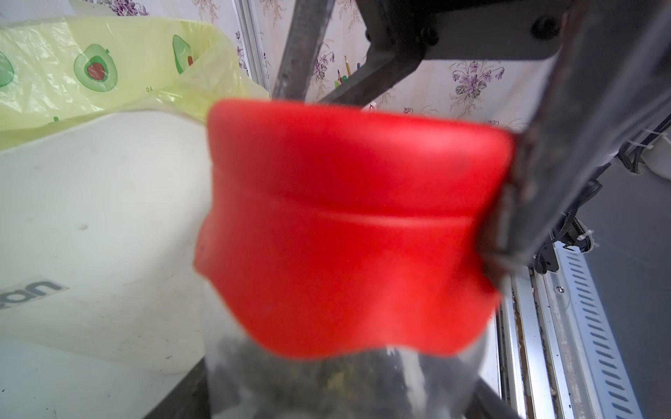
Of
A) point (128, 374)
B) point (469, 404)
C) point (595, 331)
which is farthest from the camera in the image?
point (595, 331)

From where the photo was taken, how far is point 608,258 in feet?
1.281

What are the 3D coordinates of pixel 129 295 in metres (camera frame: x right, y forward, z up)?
(-0.135, 0.157, -0.056)

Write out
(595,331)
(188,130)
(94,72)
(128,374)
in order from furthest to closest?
(595,331) → (128,374) → (94,72) → (188,130)

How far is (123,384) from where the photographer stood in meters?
0.287

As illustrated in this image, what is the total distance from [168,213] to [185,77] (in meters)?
0.075

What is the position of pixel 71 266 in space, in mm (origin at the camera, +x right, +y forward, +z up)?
(-137, 124, -30)

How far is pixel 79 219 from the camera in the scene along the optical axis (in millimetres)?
113

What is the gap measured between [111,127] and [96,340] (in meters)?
0.163

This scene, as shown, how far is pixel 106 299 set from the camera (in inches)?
5.86

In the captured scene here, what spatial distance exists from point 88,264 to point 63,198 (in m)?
0.043

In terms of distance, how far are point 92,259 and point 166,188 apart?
0.051 m

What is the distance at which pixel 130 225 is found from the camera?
0.131 m

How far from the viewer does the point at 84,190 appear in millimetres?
108

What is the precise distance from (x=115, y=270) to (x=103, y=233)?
0.029m

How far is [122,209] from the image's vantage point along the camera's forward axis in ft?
0.407

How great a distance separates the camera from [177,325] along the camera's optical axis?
0.684 ft

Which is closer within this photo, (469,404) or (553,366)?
(469,404)

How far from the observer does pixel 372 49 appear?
0.319ft

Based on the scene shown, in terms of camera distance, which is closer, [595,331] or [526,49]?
[526,49]

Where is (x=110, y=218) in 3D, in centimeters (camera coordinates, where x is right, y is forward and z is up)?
(-11.5, 12.2, -0.6)

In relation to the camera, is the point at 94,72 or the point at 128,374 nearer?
the point at 94,72

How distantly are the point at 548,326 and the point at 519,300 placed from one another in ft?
0.135
